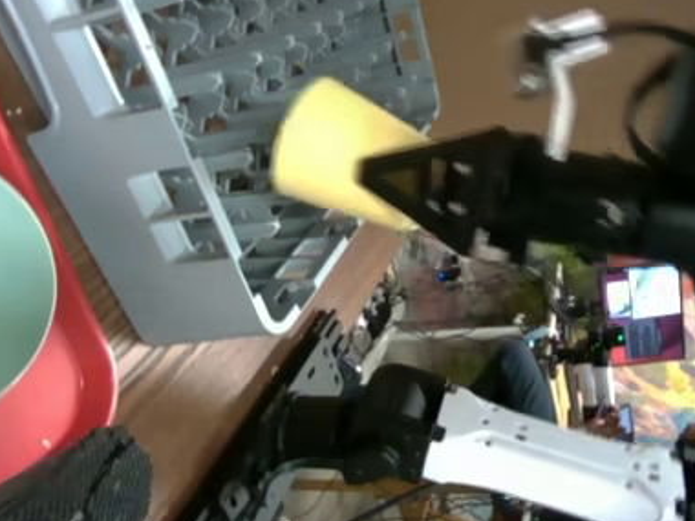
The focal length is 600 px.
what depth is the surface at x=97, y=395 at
About 14.9 inches from the camera.
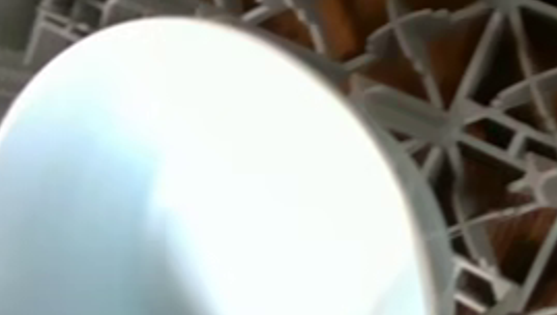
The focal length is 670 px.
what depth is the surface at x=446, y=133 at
About 9.1 inches from the camera.
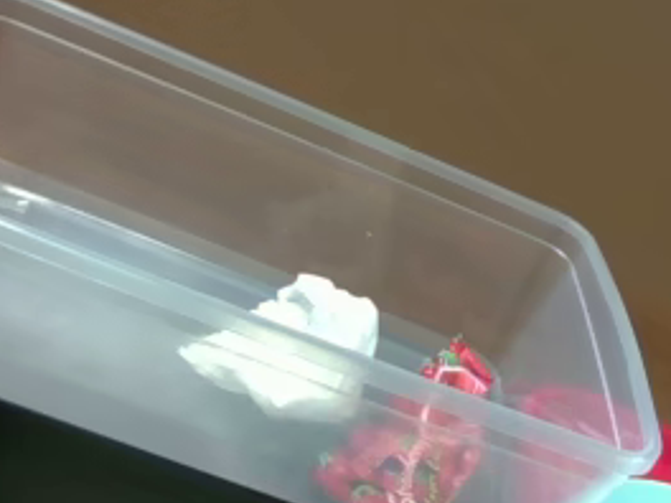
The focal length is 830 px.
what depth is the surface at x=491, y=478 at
About 10.2 inches from the camera.
